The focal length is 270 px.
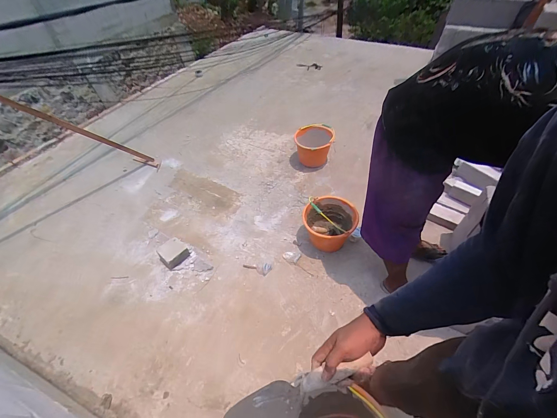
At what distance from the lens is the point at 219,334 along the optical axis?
1.273 meters

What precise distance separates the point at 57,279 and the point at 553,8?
11.514 ft

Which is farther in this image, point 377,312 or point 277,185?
point 277,185

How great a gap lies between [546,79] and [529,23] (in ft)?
6.199

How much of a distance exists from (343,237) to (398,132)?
719mm

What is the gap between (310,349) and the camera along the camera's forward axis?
1.222 metres

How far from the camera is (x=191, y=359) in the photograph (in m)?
1.203

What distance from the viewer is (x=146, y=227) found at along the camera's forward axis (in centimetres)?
171.6

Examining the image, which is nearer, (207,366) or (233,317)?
(207,366)

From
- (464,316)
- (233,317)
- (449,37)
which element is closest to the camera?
(464,316)

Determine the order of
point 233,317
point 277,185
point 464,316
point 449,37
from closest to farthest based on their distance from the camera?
point 464,316 < point 233,317 < point 277,185 < point 449,37

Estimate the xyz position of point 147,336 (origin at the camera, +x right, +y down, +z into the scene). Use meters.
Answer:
(-0.624, 0.606, 1.277)

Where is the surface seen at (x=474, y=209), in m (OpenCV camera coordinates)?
(1.033, 0.003, 1.413)

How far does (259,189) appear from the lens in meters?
1.931

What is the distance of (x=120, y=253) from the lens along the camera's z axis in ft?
5.185

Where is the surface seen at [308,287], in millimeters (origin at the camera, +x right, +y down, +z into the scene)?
(160, 417, 1423)

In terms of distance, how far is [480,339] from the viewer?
46.3 cm

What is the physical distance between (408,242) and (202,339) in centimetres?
103.1

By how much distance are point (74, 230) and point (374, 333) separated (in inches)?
73.59

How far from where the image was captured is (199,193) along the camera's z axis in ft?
6.345

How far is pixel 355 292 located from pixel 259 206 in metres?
0.827

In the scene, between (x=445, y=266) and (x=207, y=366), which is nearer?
(x=445, y=266)

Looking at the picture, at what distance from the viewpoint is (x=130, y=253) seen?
1.582 m
